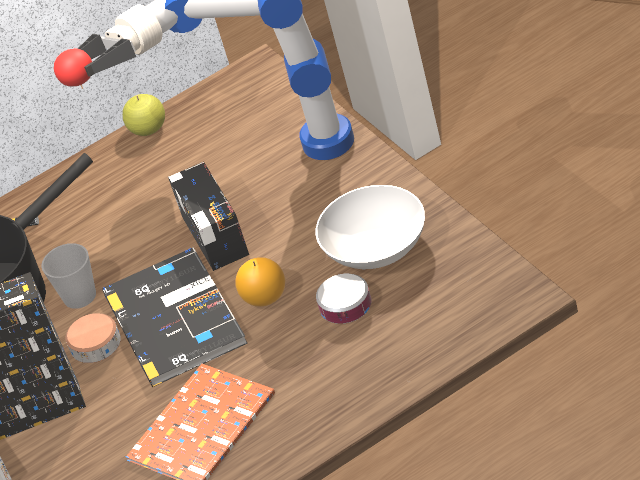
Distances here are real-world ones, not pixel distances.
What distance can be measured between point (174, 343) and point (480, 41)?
80.55 inches

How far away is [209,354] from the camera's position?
3.328 metres

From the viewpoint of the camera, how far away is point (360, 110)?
505.9 centimetres

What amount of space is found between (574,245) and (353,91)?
740mm

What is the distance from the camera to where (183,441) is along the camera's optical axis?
10.521 feet

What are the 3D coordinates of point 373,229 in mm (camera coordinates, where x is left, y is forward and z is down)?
(-88, 3465, -17)

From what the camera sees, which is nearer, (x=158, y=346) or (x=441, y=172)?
(x=158, y=346)

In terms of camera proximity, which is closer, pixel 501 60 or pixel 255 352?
pixel 255 352

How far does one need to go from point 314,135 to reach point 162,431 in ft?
2.142

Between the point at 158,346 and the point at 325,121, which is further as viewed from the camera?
the point at 325,121

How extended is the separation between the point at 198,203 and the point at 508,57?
5.972ft

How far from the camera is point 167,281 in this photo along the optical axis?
11.356ft

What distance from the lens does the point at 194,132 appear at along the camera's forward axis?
3.756 metres

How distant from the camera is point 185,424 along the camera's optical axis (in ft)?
10.603

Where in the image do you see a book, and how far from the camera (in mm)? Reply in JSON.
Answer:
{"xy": [174, 316], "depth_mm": 3397}

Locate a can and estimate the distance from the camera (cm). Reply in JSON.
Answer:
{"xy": [343, 298], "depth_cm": 331.9}

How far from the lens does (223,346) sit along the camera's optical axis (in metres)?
3.329

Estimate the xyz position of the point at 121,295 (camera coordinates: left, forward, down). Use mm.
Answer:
(328, 3461, 92)

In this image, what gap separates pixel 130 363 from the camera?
11.049 feet
